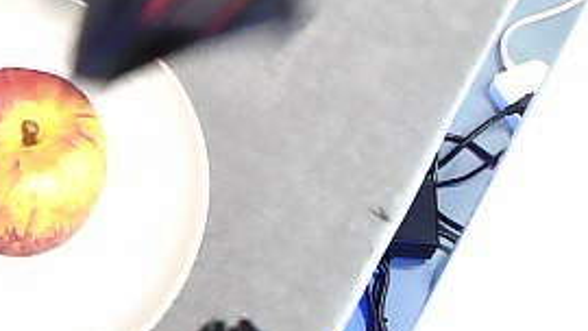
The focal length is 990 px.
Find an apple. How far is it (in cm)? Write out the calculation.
Position in the image: (20, 136)
Edges: (19, 68), (19, 255)
Size in the image = 255 - 68 = 187 px
Real size ≈ 8.1 cm
Distance = focal length × real size / size in the image = 990 × 8.1 / 187 = 42.9 cm
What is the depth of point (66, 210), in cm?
40.9
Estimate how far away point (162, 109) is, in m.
0.468
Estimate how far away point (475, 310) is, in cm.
44.2
